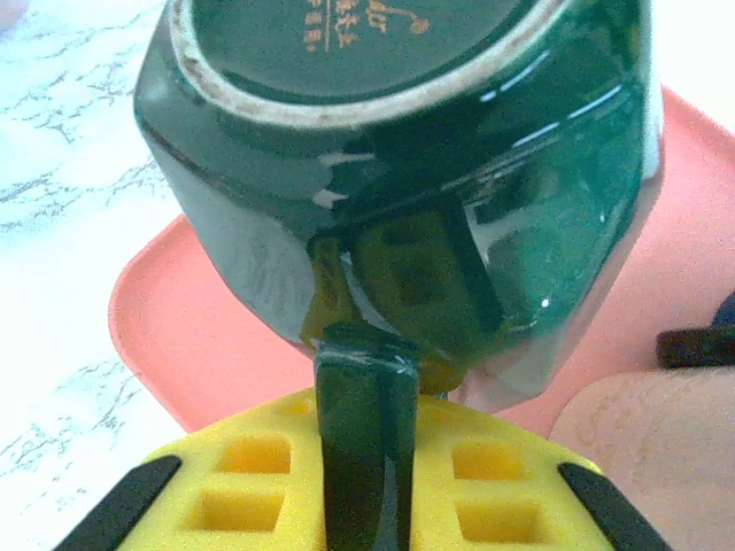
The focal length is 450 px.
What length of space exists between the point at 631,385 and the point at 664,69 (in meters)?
0.175

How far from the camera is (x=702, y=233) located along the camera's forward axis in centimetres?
21.2

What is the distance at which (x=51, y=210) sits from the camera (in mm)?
221

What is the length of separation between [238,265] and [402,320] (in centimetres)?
2.6

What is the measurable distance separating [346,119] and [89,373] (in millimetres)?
207

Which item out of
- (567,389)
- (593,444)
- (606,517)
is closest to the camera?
(606,517)

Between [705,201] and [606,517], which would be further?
[705,201]

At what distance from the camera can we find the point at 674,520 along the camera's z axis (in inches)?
4.28

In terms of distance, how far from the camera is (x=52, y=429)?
0.647 feet

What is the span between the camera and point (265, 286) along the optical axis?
0.221ft

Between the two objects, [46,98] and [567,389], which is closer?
[567,389]

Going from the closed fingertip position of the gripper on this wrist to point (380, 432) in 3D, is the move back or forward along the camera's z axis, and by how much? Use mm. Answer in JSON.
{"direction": "back", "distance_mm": 30}

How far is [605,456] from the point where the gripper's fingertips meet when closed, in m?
0.099

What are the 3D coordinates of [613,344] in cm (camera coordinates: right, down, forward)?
(11.1, 3.2, 20.0)

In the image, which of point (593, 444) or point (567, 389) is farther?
point (567, 389)

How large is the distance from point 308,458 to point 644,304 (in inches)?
7.70

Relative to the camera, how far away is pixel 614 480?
137 millimetres

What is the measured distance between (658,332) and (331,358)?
0.194 m

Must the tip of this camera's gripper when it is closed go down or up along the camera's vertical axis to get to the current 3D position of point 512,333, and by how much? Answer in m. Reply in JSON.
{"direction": "up", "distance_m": 0.021}

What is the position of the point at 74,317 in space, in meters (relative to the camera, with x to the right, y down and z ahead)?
(-0.137, 0.021, 0.209)

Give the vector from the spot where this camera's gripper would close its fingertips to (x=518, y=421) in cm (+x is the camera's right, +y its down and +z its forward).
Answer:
(6.5, 3.5, 9.9)

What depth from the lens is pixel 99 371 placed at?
20.3cm

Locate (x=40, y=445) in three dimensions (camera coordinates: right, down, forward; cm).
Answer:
(-14.3, 7.6, 19.6)

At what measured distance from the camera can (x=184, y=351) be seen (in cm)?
20.1

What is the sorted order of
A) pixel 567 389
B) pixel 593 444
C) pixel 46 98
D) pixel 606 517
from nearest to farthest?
pixel 606 517
pixel 593 444
pixel 567 389
pixel 46 98

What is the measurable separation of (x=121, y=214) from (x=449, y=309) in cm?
21.1

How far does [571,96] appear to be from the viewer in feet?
0.157
